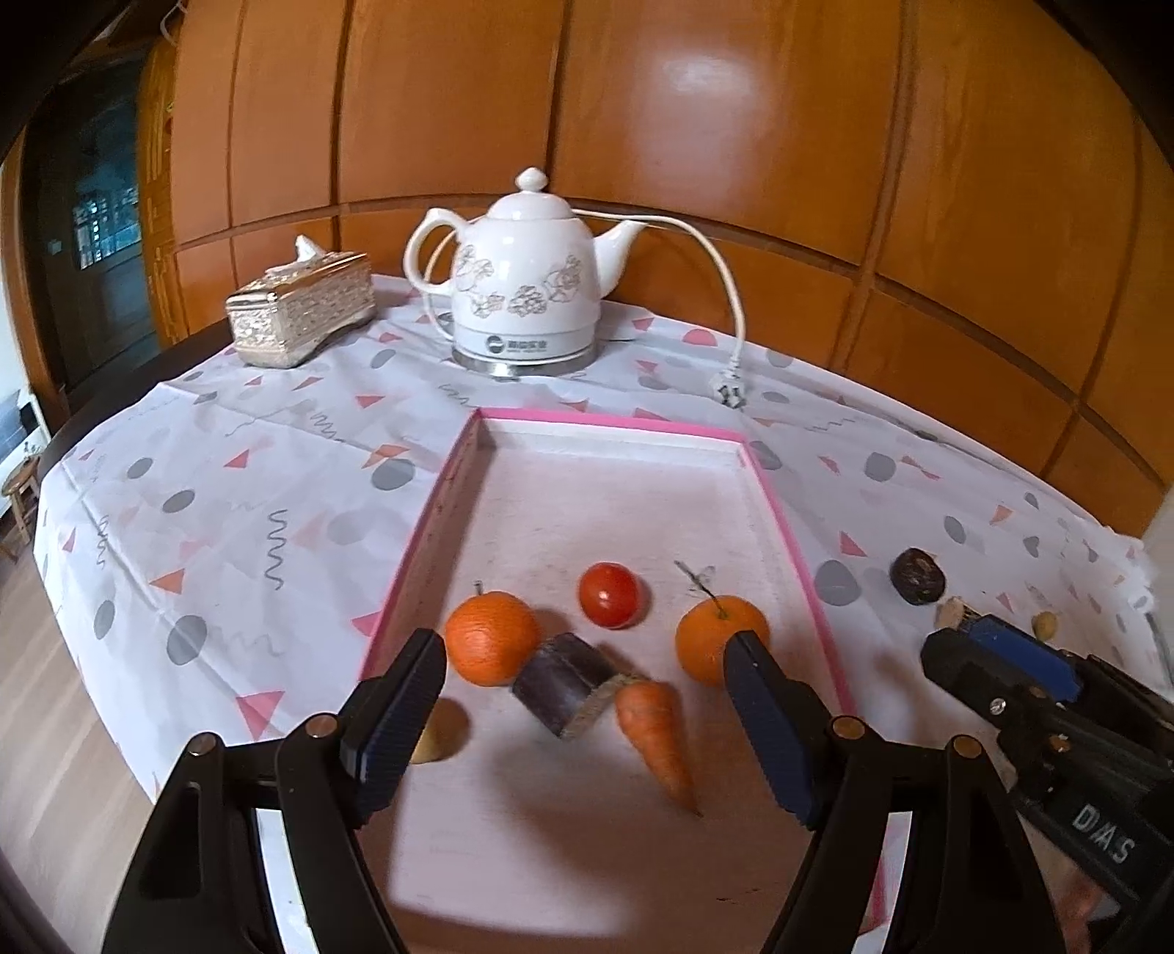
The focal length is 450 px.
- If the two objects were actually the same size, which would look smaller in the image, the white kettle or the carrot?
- The white kettle
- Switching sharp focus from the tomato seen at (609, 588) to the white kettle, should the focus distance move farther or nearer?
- Farther
